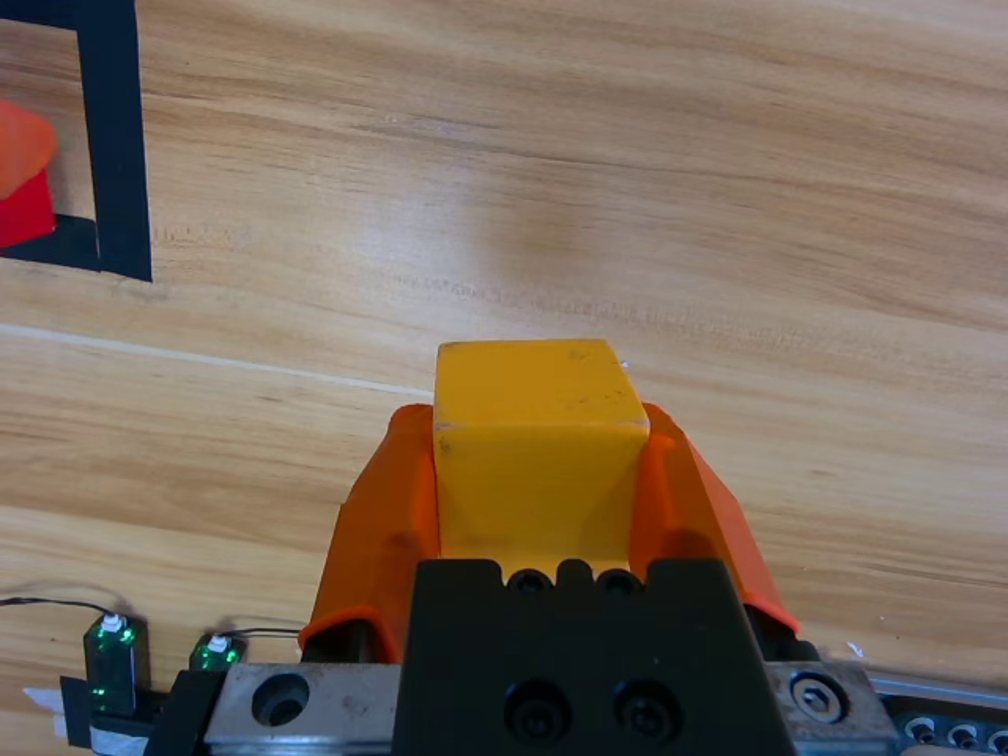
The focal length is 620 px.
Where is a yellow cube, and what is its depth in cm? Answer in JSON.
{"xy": [541, 421], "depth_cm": 12.1}
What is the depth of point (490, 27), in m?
0.199
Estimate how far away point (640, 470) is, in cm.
12.6
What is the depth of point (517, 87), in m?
0.206
